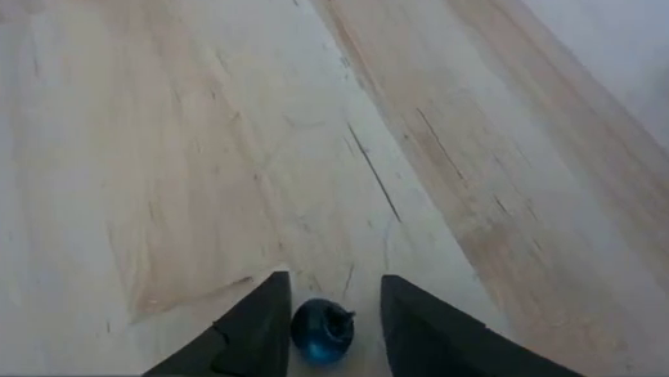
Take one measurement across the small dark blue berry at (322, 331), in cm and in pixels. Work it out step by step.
Real size ≈ 1.6 cm
Edge pixels: (322, 299), (322, 364)
Size in pixels = 364 - 299 = 65 px
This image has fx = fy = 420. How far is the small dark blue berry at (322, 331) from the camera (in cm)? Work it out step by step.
Depth = focal length * real size / size in pixels = 420 * 1.6 / 65 = 10.3 cm
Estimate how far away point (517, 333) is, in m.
0.106
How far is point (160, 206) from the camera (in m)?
0.119
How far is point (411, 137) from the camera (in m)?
0.128
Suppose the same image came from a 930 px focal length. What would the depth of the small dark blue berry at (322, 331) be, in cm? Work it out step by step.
Depth = focal length * real size / size in pixels = 930 * 1.6 / 65 = 22.9 cm
